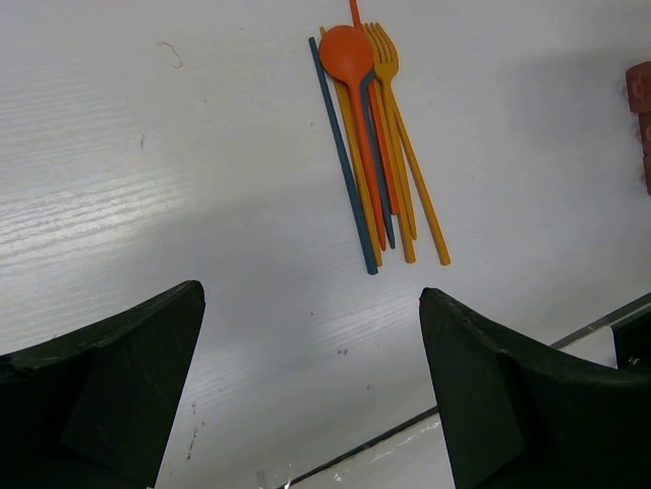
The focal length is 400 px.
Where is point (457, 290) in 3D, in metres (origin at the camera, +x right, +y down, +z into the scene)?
(0.119, 0.038, 0.361)

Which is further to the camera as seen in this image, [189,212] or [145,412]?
[189,212]

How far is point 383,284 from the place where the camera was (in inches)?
13.04

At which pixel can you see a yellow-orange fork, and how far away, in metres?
(383, 52), 0.309 metres

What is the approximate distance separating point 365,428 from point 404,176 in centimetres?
21.1

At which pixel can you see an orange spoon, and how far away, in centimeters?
(346, 52), 29.3 centimeters

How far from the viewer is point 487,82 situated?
36.4cm

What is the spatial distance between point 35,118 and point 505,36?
0.385 m

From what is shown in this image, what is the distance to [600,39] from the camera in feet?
1.375

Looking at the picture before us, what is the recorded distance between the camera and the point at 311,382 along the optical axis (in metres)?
0.311

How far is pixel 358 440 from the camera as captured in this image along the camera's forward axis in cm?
32.9

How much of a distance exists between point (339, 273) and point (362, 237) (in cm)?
3.4

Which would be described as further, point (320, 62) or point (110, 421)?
point (320, 62)

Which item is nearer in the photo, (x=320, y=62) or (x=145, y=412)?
(x=145, y=412)

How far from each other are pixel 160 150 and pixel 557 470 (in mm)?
265

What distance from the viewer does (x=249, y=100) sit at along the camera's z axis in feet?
0.927

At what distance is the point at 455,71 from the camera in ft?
1.146

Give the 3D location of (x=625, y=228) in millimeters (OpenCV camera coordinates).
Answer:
(341, -22, 450)

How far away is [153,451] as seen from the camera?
0.355 feet
